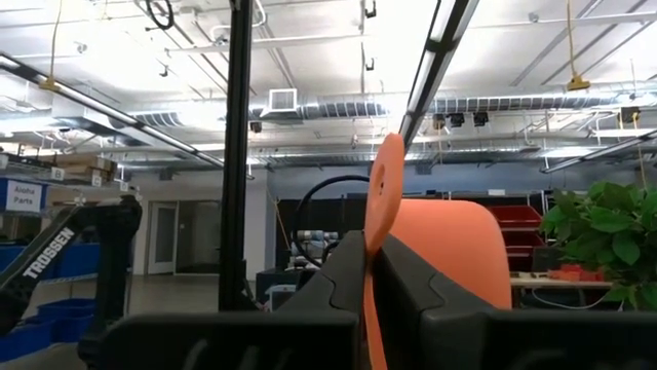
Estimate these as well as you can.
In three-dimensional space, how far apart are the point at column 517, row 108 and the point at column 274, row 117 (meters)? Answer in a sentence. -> Between the point at column 517, row 108 and the point at column 274, row 117, the distance is 2.98 m.
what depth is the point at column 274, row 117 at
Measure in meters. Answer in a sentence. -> The range from the camera to the point at column 274, row 117 is 4.33 m.
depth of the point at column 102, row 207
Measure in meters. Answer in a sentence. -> The point at column 102, row 207 appears at a camera distance of 0.67 m.
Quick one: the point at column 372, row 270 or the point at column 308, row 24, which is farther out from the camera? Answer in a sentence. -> Of the point at column 308, row 24 and the point at column 372, row 270, the more remote from the camera is the point at column 308, row 24.
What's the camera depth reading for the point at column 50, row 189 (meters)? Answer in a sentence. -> The point at column 50, row 189 lies at roughly 2.75 m from the camera.
